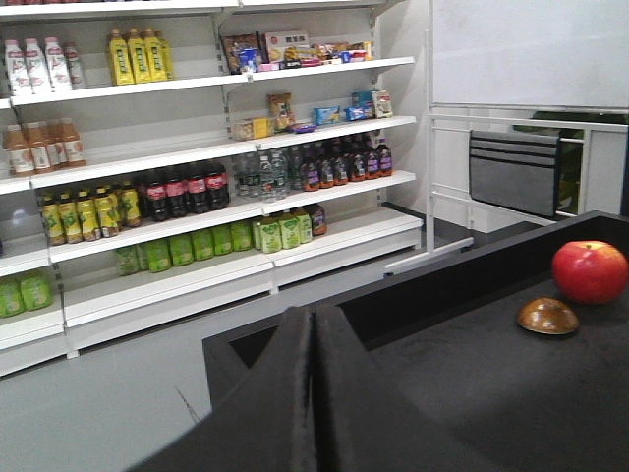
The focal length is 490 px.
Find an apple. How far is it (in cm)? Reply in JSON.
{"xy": [591, 269], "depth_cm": 65.5}
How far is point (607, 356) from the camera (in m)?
0.576
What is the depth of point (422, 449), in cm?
6.3
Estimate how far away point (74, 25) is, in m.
2.007
